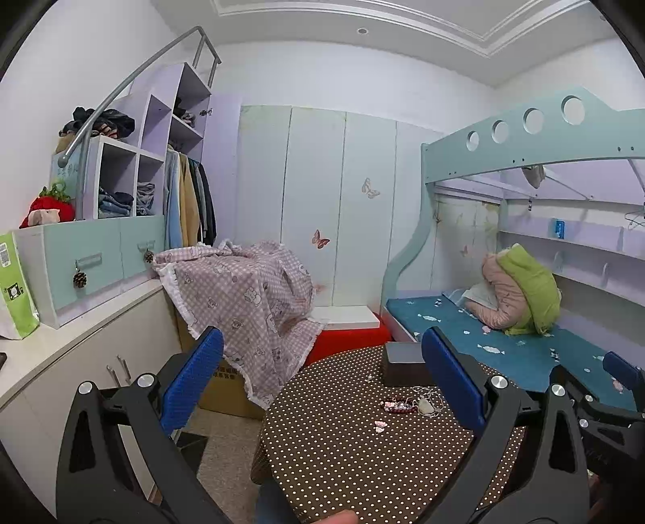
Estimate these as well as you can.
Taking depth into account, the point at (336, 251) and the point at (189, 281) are 1.07 metres apart.
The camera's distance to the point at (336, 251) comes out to 1.77 metres.
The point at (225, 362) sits 1.04 metres from the camera.
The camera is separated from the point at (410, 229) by 1.80 metres.
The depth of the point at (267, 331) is 0.99 metres.
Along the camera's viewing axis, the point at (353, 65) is 1.53 metres out.
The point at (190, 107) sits 1.36 metres from the camera.
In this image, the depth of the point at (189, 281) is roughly 0.96 metres.
